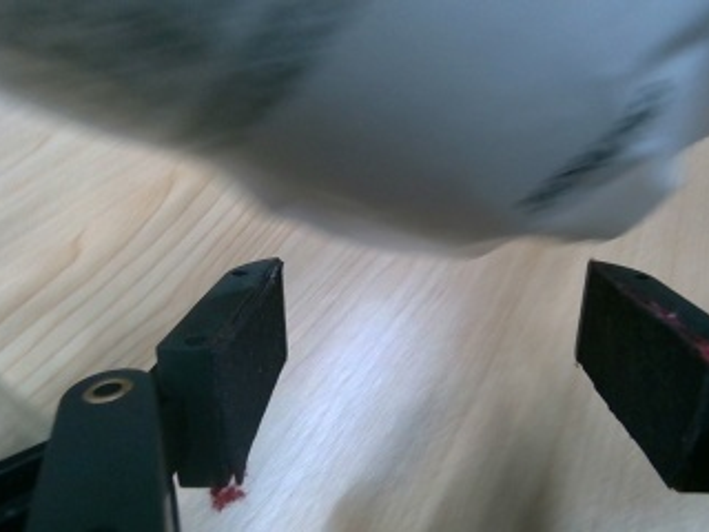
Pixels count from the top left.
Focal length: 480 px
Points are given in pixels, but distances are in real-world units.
Between pixel (247, 428) and pixel (105, 353), the distance is 10.1 cm.
The camera is separated from pixel (388, 258) by 17.7 cm.
The real-world distance between pixel (510, 340) and pixel (696, 324) is approximately 7.6 cm.
From the viewpoint of this photo, pixel (247, 428) is 8.2 cm away.
A straight line from pixel (457, 400) to pixel (32, 149) would be 26.6 cm long.
The distance from the camera to pixel (696, 324) is 7.0 cm.
Pixel (457, 400) sits 13.3 cm from the camera.
